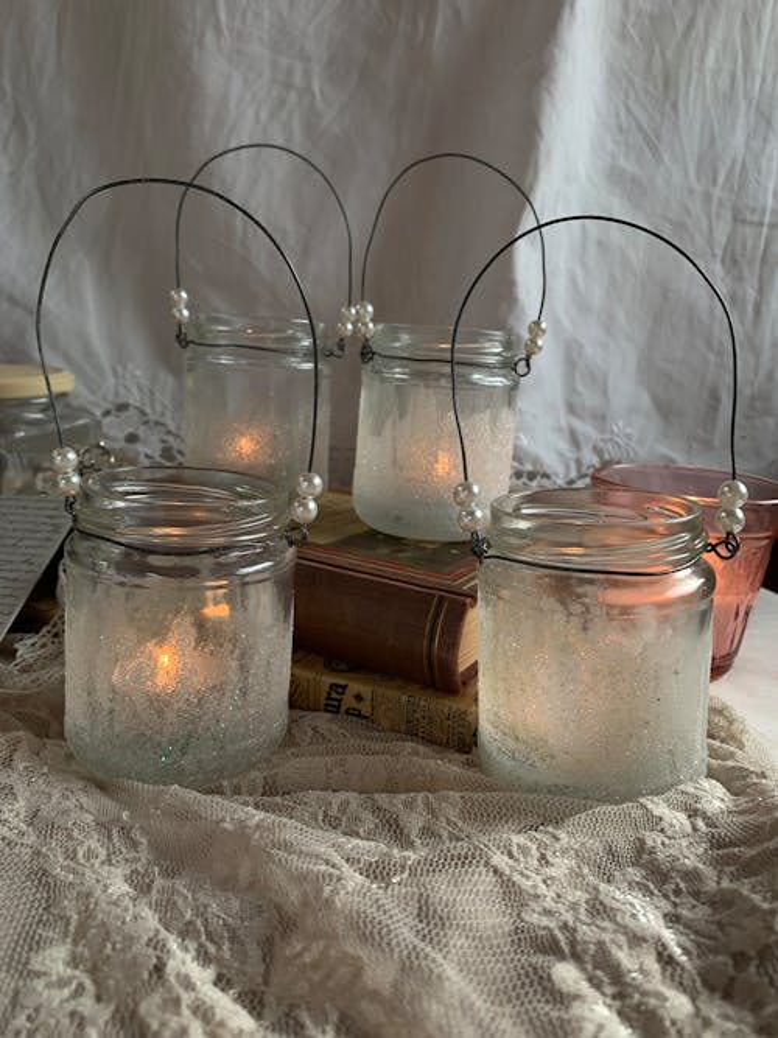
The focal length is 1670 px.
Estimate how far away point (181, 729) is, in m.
0.54
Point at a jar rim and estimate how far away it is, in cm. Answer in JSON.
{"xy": [598, 529], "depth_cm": 53.7}
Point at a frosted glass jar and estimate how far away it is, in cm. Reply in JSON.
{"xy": [176, 624], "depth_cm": 53.3}
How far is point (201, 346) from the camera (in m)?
0.68
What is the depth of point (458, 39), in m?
0.76
